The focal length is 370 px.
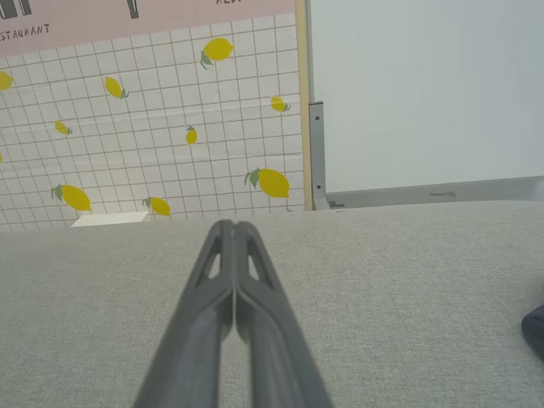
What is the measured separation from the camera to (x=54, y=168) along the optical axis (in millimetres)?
999

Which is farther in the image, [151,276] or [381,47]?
[381,47]

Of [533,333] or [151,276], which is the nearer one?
[533,333]

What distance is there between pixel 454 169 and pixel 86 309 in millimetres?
1120

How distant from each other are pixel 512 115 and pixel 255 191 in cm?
73.9

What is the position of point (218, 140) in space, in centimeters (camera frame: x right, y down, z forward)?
(-14.0, -16.6, 96.6)

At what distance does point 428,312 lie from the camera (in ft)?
1.046

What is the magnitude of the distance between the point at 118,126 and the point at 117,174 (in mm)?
141

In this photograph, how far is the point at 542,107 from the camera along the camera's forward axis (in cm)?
109.6

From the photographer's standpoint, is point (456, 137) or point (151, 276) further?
point (456, 137)

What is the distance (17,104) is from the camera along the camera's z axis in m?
0.915

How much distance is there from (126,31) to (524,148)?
1137mm

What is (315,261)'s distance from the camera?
393mm

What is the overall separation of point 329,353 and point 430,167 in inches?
39.77

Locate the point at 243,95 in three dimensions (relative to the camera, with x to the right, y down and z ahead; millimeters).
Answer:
(-71, -269, 916)

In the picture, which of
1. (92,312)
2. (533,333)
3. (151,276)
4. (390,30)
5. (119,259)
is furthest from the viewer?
(390,30)

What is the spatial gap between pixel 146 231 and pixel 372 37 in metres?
0.823

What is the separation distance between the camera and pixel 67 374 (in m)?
0.273

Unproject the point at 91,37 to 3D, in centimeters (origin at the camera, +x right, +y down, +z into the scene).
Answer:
(-44.2, -41.0, 85.1)

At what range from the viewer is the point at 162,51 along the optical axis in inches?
34.22

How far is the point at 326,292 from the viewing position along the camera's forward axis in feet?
1.133

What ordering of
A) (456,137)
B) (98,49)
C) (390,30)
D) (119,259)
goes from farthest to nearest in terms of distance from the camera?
(456,137) > (390,30) > (98,49) > (119,259)

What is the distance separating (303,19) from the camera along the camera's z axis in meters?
0.848
